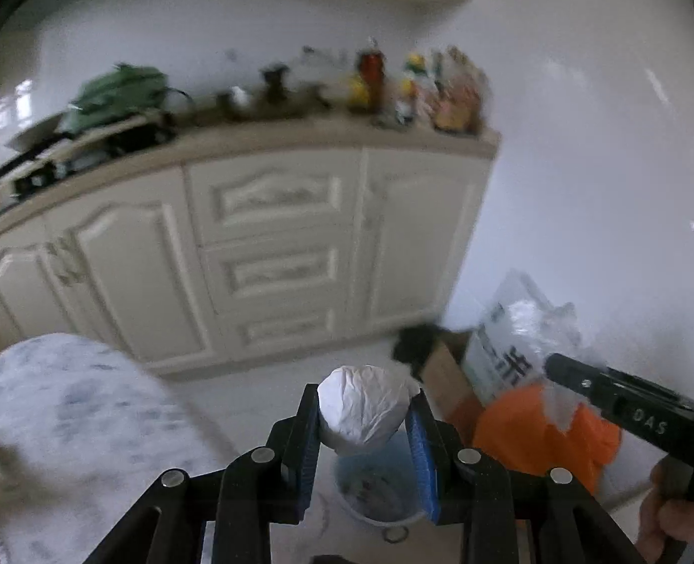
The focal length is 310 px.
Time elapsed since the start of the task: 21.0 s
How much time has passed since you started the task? 21.0 seconds have passed since the task started.
Need depth of the light blue bin at x=379, y=491 from the camera. 72.5 cm
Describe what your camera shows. Black gripper fingers hold a crumpled white wad above a floor with a bucket and bags, with pale cabinets and a cluttered counter behind.
Say the depth of the crumpled white paper ball at x=362, y=410. 9.8 cm
Between point x=550, y=476 and point x=271, y=192, which is at greater depth? Point x=271, y=192
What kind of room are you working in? You are in what looks like a kitchen.
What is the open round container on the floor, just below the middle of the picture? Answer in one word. Bucket
